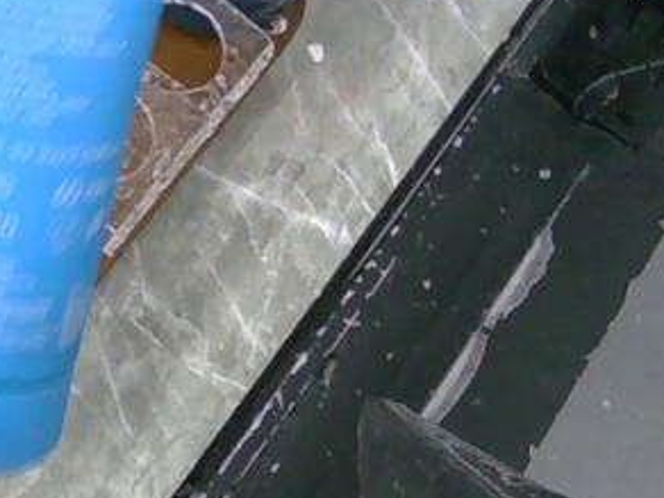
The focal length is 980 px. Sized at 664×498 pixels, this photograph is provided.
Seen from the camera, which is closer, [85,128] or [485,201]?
[85,128]

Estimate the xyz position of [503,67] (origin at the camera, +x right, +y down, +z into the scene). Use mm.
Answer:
(86, -95, 553)

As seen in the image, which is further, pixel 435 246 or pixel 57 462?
pixel 435 246

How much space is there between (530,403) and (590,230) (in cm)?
9.7

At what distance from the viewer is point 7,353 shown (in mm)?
159

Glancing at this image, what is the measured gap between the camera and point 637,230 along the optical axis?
541mm

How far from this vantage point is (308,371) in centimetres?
46.1

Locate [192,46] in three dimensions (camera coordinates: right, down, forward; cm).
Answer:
(-5.5, -7.9, 38.4)

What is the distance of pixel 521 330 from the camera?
0.502 metres

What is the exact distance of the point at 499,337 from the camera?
49.7cm

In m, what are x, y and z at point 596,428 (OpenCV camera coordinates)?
(0.122, 0.087, 0.502)

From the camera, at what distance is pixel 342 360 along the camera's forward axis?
18.50 inches

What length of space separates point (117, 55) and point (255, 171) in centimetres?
34.0

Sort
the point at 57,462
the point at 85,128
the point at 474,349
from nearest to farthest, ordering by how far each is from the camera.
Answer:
1. the point at 85,128
2. the point at 57,462
3. the point at 474,349

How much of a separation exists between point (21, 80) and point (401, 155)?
383 mm

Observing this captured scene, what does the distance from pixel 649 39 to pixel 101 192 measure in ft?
1.524

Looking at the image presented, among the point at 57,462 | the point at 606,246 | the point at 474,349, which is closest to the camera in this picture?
the point at 57,462

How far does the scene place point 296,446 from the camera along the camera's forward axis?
45.0cm

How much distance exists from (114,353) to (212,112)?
0.130m

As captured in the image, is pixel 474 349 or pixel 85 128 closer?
pixel 85 128

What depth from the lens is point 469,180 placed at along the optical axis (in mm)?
520

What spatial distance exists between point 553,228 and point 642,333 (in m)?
0.067

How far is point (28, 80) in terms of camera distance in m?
0.138
